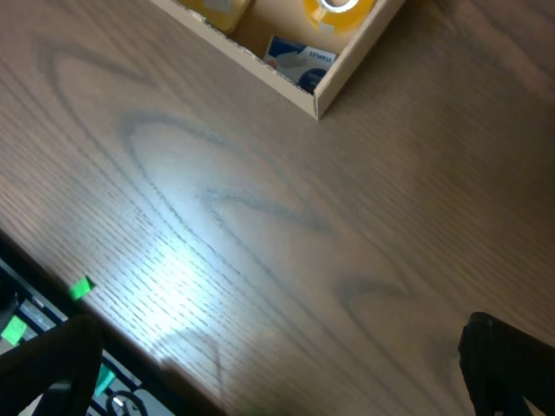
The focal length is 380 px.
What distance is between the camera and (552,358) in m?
0.07

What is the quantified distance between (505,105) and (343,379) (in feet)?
0.85

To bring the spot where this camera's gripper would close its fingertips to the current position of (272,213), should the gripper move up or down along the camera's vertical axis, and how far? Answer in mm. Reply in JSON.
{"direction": "up", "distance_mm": 30}

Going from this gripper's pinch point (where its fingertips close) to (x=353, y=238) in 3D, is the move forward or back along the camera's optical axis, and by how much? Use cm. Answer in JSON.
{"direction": "forward", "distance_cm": 21.7}

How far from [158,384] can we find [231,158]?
213 millimetres

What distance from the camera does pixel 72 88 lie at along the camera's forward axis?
12.81 inches

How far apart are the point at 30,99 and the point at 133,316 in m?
0.21

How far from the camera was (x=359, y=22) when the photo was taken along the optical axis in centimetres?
27.8

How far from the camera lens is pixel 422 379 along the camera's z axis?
318 mm

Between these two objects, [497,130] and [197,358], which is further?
[197,358]

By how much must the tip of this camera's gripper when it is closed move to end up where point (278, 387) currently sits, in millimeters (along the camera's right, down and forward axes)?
(1, 125, 238)

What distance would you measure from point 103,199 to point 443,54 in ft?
1.01

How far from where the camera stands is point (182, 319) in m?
0.34

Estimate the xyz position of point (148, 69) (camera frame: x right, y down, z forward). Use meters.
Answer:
(-0.109, -0.117, 0.316)

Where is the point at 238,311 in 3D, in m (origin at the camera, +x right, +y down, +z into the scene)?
(-0.034, 0.091, 0.330)

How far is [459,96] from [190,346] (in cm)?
30.9

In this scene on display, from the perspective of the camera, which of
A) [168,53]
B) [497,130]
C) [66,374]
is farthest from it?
[168,53]

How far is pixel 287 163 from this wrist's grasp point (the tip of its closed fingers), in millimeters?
228

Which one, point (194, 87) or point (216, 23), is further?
point (194, 87)

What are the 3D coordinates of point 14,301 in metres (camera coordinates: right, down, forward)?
(-0.234, 0.083, 0.330)

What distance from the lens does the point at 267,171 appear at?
0.31 m

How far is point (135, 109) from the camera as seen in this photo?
1.053 ft

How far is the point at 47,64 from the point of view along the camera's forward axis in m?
0.33

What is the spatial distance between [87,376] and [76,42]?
0.32 meters

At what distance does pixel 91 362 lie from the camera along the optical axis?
0.300ft

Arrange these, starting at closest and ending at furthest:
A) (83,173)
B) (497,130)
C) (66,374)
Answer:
(66,374), (497,130), (83,173)

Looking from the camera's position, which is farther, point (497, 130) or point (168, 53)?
point (168, 53)
